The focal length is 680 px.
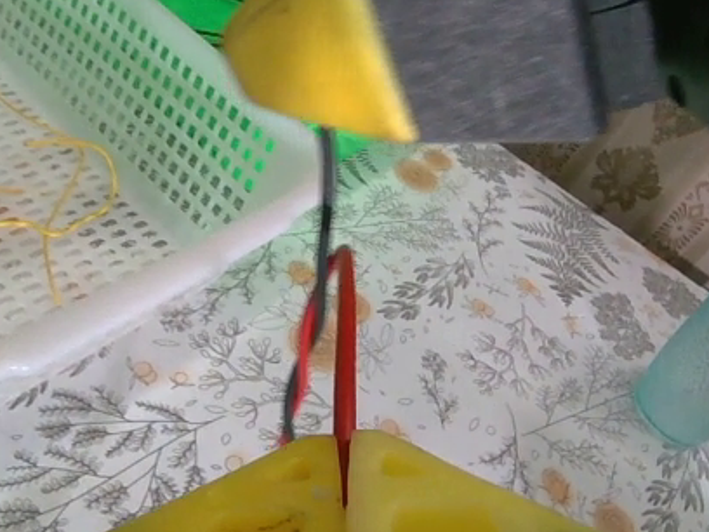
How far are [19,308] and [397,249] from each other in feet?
0.851

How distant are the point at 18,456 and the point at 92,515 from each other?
44 millimetres

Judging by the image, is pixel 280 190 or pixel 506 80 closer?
pixel 506 80

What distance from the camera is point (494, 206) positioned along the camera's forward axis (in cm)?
58.9

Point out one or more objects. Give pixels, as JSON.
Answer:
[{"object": "red-and-black twisted strand", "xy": [308, 334]}, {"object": "red cable", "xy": [344, 360]}]

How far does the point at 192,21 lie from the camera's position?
0.595 m

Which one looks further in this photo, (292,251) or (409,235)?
(409,235)

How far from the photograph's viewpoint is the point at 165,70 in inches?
15.76

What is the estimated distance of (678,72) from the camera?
0.112 m

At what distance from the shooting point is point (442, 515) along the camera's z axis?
2.92 inches

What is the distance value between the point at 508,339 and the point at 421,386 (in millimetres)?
91

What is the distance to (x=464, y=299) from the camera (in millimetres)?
493

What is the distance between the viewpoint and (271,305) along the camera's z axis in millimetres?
422

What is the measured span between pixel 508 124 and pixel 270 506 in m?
0.073

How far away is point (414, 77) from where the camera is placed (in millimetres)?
109

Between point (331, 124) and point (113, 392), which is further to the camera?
point (113, 392)

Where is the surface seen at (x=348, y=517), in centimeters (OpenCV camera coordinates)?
(-0.1, 2.6, 7.1)

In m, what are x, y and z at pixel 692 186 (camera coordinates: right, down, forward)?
(0.322, -0.076, 0.648)
